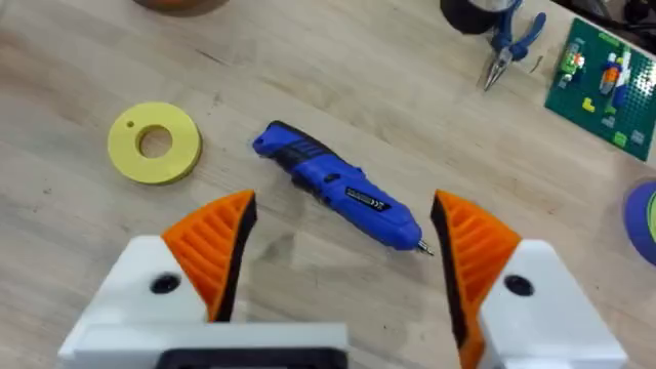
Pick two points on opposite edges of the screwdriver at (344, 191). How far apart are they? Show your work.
Real size: about 5.3 cm
Opposite edges: (332, 209), (361, 169)
Apparent size = sqrt((361 - 332)^2 + (209 - 169)^2) = 49 px
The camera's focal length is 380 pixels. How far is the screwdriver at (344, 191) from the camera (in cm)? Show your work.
Depth = focal length * real size / apparent size = 380 * 5.3 / 49 = 41.1 cm
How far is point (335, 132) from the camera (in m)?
0.443
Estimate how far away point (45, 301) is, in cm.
35.7
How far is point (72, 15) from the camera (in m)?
0.417
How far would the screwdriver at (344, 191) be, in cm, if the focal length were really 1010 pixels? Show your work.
Depth = focal length * real size / apparent size = 1010 * 5.3 / 49 = 109.2 cm
